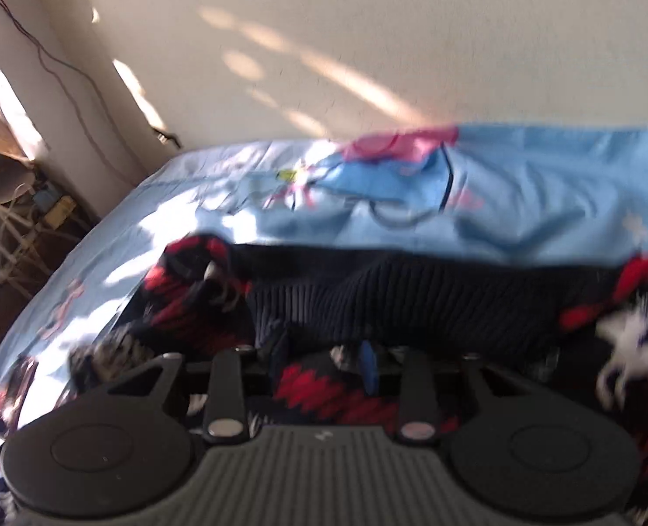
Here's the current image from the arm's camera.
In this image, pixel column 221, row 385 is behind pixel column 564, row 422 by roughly 2.5 cm.
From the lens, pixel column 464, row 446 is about 4.9 cm away.
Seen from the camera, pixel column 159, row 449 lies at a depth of 4.8 cm.
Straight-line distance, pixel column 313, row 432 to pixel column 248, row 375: 3.6 cm.
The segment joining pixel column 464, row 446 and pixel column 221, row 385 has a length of 5.7 cm.
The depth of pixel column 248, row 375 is 8.7 cm.
